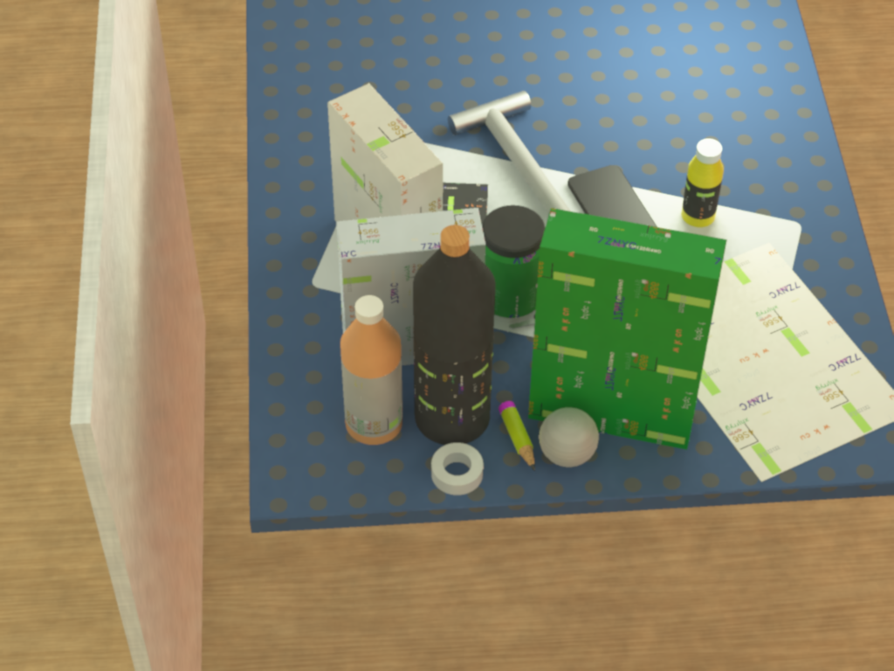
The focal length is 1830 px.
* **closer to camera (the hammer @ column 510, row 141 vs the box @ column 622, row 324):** The box.
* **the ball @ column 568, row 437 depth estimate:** 203 cm.
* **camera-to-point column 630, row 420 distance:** 207 cm.
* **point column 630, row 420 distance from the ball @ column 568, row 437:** 9 cm.
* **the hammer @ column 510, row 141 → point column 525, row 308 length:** 28 cm.
